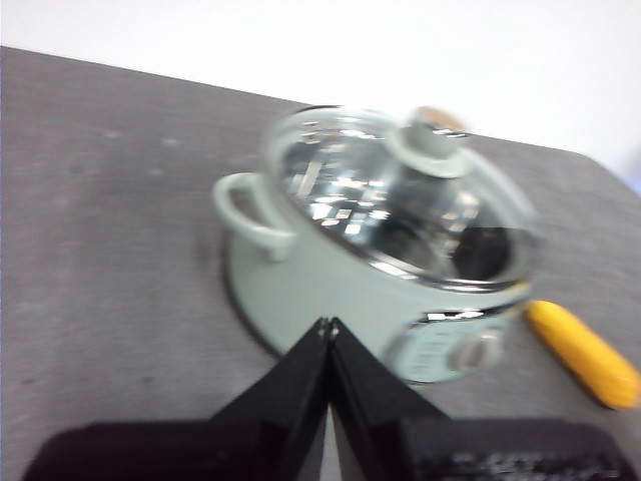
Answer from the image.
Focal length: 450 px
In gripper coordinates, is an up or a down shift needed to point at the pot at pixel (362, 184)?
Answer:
Down.
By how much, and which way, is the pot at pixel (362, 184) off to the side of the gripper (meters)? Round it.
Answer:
Right by 0.03 m.
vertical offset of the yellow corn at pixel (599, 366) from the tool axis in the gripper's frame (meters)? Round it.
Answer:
Down by 0.20 m.
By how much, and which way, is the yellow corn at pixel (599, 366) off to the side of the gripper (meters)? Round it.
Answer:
Right by 0.26 m.
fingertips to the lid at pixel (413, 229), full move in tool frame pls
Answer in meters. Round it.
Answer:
Right by 0.09 m / down by 0.08 m / forward by 0.33 m.
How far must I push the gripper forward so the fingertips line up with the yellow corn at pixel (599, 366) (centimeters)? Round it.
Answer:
26 cm.
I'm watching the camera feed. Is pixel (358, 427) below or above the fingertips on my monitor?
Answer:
Below.
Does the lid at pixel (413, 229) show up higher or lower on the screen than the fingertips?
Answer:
Higher.
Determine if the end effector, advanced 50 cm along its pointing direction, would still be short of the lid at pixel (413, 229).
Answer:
No.
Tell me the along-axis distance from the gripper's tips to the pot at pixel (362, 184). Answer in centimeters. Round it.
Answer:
33 cm.
